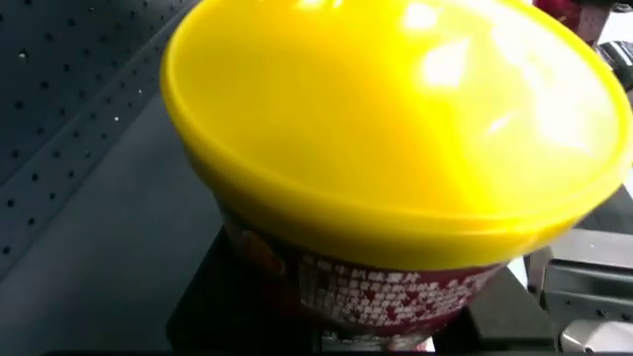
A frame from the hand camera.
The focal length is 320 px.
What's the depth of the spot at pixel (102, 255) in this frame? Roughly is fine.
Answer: It's roughly 0.26 metres from the lens.
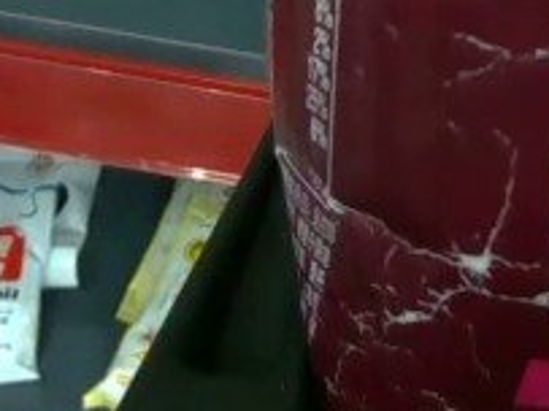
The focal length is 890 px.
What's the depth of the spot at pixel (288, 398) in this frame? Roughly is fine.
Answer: It's roughly 0.08 metres from the lens.
